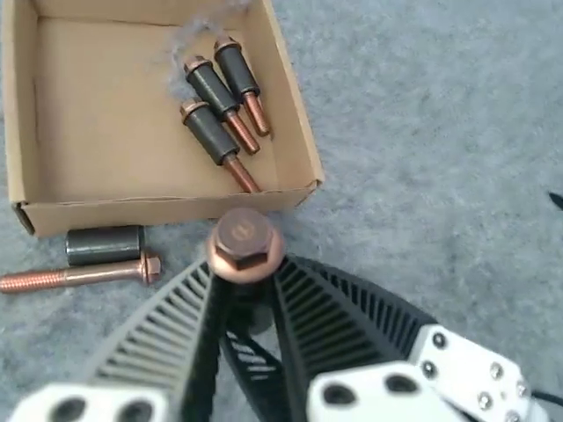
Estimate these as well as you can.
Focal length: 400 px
Question: which one is more distant the cardboard box or the copper bolt at pixel [244, 240]
Answer: I'd go with the cardboard box.

Question: Please estimate how far the copper bolt at pixel [244, 240] lies from the loose bolt at pixel [75, 277].
Answer: Estimated: 132 millimeters.

Question: Is the loose sleeve small enough across to fit a 44 millimeters opening? True or false?
Answer: True.

Question: Can you tell how far the loose sleeve is from the camera?
Answer: It's 199 millimeters away.

